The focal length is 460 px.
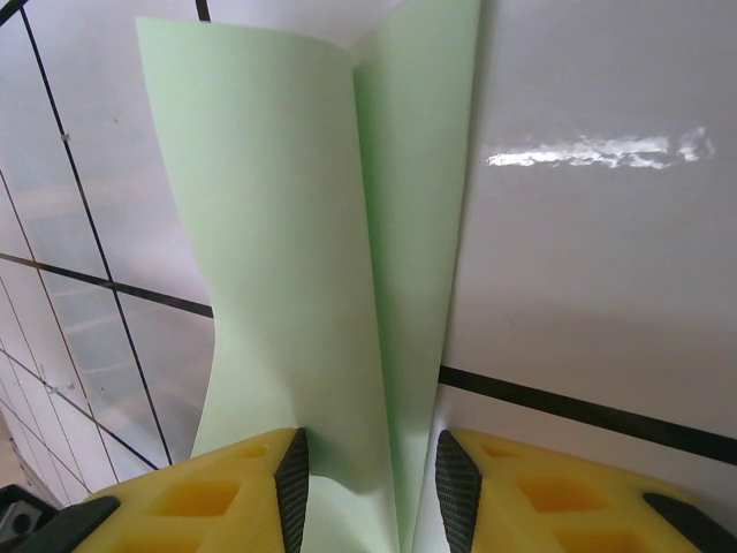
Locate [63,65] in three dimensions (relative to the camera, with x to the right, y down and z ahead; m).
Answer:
(-0.097, -0.069, 0.143)

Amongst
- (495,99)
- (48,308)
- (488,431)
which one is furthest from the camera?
(48,308)

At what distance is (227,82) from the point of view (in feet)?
0.253

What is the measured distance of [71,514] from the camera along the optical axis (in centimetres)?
6.0

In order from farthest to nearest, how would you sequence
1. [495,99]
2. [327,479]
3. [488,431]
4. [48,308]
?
[48,308] > [327,479] > [488,431] > [495,99]

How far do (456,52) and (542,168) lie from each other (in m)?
0.021

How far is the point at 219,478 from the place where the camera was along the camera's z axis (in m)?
0.070

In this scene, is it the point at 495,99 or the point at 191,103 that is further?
the point at 191,103

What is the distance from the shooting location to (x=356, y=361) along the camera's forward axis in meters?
0.088

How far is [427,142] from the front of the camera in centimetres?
7.2

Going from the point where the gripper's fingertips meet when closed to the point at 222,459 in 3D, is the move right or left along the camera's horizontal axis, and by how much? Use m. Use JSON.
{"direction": "left", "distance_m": 0.026}

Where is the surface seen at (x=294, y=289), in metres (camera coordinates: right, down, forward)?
(-0.014, 0.002, 0.086)

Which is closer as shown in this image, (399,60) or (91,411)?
(399,60)

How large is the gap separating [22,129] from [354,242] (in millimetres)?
185

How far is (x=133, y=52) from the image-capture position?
116 millimetres

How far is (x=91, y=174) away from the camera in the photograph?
157 mm

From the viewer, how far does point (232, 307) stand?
10.5cm

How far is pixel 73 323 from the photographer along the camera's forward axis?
23.3 centimetres

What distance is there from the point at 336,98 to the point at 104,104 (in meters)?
0.100

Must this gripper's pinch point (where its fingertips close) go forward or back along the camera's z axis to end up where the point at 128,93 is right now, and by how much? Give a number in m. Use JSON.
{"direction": "forward", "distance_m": 0.031}

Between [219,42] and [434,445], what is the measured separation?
8.5 centimetres

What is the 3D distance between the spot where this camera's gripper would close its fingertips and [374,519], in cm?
2.3

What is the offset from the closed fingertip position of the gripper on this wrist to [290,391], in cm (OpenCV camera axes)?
(-1.9, -1.1, 0.5)

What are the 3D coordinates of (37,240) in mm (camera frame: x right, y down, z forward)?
(-166, -21, 226)

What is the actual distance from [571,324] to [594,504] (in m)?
0.026

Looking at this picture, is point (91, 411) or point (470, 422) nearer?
point (470, 422)
